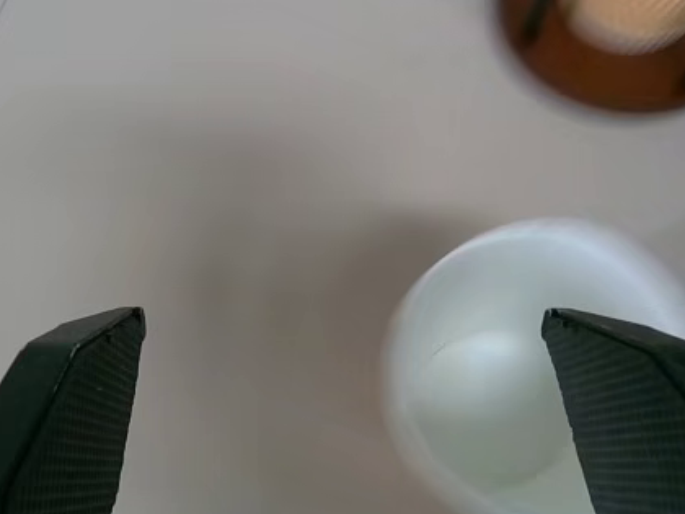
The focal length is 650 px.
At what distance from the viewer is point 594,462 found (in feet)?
0.304

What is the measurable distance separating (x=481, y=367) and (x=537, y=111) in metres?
0.115

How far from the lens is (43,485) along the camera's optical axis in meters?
0.061

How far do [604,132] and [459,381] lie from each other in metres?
0.123

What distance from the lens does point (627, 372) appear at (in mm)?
84

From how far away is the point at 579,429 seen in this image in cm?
9.8

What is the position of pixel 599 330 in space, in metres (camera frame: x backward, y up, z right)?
(-0.093, -0.010, 0.036)

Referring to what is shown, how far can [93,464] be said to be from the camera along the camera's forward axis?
0.075 meters

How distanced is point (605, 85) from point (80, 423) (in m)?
0.254

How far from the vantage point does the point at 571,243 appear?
0.579ft

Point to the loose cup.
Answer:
(535, 377)

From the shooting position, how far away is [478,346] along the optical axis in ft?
0.756

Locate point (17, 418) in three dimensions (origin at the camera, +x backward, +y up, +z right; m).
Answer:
(-0.062, -0.017, -0.033)

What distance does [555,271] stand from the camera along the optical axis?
189 mm
